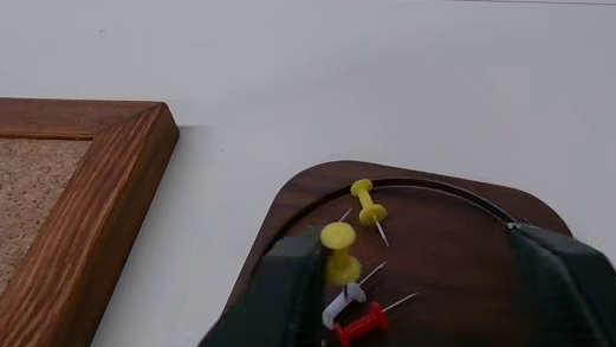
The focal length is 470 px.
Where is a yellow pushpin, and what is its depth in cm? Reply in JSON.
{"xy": [371, 213], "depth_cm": 14.0}
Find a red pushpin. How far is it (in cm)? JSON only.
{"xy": [376, 317], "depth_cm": 12.1}
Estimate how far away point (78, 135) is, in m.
0.158
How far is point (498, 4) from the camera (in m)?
0.233
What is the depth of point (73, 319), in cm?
11.8
